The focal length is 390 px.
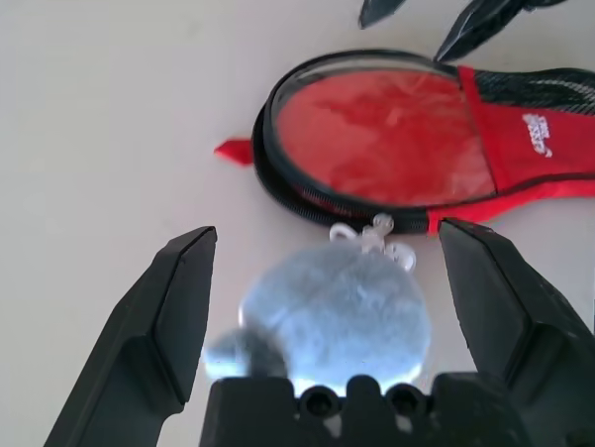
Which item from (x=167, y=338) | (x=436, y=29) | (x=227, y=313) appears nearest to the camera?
(x=167, y=338)

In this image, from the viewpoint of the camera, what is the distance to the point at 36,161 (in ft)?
0.91

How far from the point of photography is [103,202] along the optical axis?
258 mm

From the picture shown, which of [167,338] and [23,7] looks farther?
[23,7]

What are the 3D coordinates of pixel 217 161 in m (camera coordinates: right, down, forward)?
(-0.058, -0.045, 0.283)

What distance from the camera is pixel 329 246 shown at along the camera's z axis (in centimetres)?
17.6

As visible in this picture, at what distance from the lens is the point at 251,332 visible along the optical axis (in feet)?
0.51

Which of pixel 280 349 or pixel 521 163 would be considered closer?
pixel 280 349

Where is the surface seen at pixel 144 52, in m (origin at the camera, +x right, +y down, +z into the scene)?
(-0.140, -0.157, 0.356)

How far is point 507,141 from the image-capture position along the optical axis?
27.3 cm

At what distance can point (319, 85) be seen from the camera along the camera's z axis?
0.32m

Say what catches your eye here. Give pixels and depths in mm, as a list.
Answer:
- grey-blue pouch [330,315]: 153 mm

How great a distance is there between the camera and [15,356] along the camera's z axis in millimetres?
202

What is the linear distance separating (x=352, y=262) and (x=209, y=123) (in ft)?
0.63

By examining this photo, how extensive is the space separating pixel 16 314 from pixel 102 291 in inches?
1.79

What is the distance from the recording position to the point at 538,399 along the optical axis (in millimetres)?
75

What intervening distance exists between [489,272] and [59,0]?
19.25 inches

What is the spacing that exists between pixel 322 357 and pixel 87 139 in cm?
24.7
